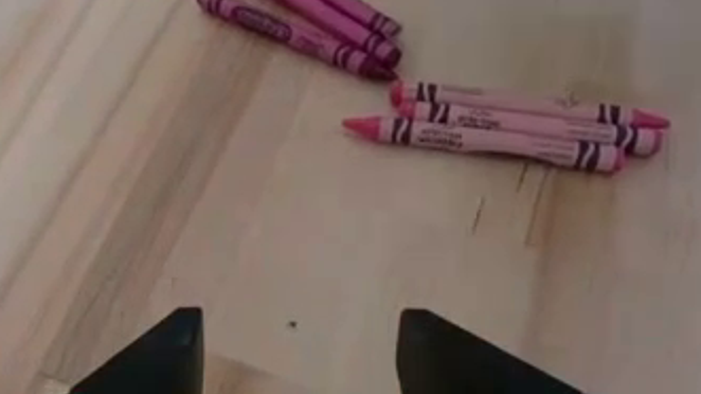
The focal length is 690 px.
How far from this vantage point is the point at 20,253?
0.227 m

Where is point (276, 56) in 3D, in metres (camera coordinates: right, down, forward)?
(-0.030, -0.056, 0.272)

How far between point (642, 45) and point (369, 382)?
163 millimetres

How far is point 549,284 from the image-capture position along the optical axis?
0.222 metres

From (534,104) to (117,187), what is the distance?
0.150m

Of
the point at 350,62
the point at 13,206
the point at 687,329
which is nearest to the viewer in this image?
the point at 687,329

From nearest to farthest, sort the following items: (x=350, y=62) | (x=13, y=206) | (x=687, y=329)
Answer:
(x=687, y=329) < (x=13, y=206) < (x=350, y=62)

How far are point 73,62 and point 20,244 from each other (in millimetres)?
85

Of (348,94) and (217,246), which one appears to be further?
(348,94)

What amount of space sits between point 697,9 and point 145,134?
212 mm

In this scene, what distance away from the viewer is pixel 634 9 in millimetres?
281

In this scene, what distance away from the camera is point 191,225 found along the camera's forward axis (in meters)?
0.233

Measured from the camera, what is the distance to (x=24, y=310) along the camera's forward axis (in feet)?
0.710

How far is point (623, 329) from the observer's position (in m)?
0.215

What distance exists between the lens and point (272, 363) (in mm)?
208

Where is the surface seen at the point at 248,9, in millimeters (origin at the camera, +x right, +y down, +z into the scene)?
(-42, -76, 277)

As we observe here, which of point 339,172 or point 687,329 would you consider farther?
point 339,172

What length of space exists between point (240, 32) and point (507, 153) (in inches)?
4.55

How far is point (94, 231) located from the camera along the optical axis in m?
0.232

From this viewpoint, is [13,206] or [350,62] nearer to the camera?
[13,206]

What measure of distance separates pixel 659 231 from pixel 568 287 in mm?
35

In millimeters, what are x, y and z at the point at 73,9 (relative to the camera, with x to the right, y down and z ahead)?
(-122, -83, 289)

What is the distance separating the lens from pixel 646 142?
0.792 ft
